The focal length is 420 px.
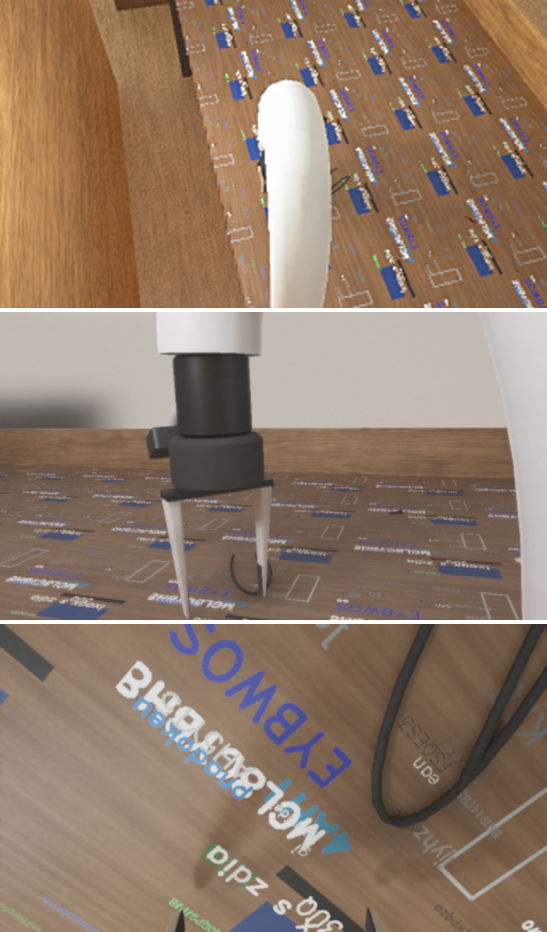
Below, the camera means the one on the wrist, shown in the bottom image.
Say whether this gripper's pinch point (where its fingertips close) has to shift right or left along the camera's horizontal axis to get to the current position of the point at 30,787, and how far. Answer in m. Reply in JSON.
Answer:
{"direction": "left", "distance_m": 0.084}

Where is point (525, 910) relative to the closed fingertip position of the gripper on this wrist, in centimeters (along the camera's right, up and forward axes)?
(10.1, -0.4, 1.9)

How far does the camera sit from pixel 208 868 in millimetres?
158

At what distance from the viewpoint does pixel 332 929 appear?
170 mm

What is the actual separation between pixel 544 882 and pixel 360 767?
91mm

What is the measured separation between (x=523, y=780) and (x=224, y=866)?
111 mm

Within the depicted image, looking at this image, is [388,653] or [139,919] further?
[139,919]

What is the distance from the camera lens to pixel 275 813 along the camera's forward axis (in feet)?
0.487

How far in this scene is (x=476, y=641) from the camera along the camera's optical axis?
126 mm

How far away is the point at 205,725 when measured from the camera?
135 millimetres

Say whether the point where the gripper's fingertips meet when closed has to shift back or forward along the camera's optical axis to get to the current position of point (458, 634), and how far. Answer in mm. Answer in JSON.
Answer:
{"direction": "back", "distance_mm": 23}

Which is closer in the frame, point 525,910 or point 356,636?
point 356,636

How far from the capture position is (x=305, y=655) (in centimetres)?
12.7

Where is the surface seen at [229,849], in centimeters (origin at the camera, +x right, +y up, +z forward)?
(-1.6, -2.6, 15.4)

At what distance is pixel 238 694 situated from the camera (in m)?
0.131

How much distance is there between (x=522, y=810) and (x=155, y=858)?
135mm

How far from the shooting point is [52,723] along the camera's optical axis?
0.441 ft

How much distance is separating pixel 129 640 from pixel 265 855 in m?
0.086

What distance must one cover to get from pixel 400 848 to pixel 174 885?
0.087m

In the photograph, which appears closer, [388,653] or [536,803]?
[388,653]

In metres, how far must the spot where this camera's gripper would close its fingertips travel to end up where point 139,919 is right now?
0.058

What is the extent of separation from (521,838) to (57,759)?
167 millimetres

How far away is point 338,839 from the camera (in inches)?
6.03

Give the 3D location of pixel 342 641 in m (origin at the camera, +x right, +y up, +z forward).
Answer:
(0.021, 0.041, 0.125)

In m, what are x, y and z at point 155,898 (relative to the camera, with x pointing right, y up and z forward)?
(-0.046, -0.047, 0.163)
